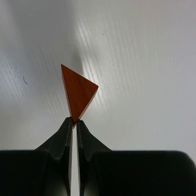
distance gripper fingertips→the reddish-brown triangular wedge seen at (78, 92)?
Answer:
29 mm
